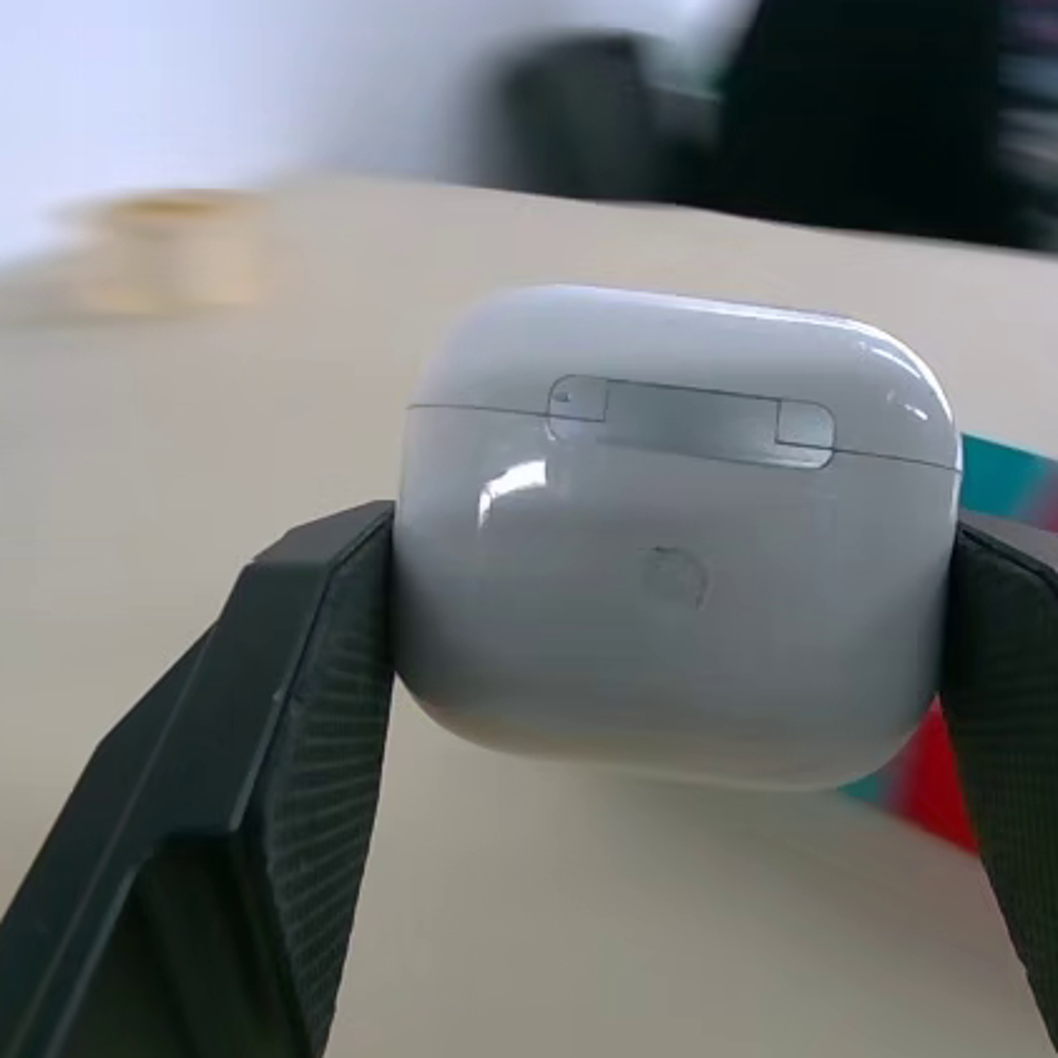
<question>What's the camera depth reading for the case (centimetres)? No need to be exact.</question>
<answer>9</answer>
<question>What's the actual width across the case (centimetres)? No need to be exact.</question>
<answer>5</answer>
